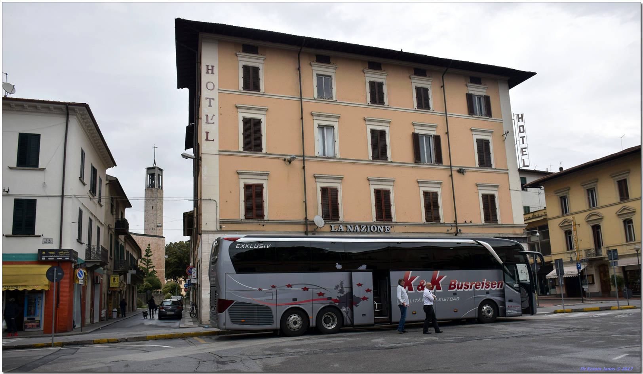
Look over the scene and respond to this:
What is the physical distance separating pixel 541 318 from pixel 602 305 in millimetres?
10146

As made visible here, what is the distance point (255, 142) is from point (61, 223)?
32.3 ft

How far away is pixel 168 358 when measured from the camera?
1159 centimetres

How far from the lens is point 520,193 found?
30.8m

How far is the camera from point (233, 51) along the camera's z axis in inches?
1032

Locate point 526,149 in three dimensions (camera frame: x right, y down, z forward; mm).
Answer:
(15533, -2846, 38781)

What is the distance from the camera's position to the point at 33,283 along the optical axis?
75.7 feet

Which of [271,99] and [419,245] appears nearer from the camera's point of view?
[419,245]

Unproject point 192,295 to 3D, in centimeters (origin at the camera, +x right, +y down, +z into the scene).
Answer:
(-1028, 865, 4088)

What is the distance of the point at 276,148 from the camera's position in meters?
25.9

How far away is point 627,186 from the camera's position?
38406mm

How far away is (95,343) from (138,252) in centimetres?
4979

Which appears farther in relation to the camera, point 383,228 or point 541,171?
point 541,171

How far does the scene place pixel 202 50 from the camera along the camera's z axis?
25688 millimetres

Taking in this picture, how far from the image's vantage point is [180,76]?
30.8 metres

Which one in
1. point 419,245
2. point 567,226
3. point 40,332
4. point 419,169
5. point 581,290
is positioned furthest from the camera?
point 567,226

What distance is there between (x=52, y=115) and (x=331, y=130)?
13756 millimetres

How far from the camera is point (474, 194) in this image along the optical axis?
96.4 feet

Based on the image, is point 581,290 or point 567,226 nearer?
point 581,290

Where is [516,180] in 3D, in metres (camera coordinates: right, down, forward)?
(11.70, -0.40, 30.77)

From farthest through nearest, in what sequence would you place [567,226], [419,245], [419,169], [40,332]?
[567,226] → [419,169] → [40,332] → [419,245]

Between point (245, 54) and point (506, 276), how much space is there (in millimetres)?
16489

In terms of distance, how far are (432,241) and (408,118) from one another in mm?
11777
